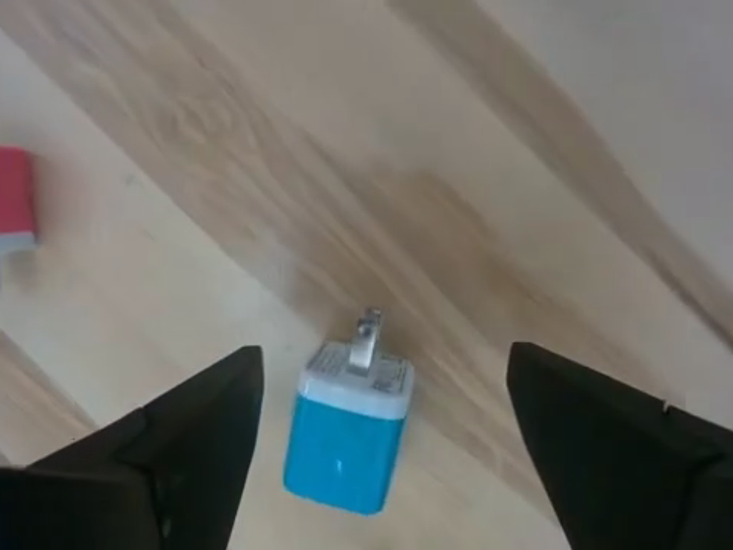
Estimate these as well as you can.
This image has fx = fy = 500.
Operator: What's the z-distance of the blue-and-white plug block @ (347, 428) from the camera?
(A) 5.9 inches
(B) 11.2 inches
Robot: (A)
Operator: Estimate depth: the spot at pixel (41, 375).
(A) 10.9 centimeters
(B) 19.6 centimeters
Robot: (B)
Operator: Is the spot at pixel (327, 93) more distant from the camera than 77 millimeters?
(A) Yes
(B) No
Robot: (A)
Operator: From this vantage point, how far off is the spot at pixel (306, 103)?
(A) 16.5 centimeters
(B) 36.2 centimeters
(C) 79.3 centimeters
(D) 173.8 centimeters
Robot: (A)
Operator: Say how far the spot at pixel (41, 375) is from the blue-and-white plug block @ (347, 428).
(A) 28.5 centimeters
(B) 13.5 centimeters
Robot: (B)
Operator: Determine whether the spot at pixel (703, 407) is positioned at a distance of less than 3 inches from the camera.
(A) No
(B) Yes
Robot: (A)
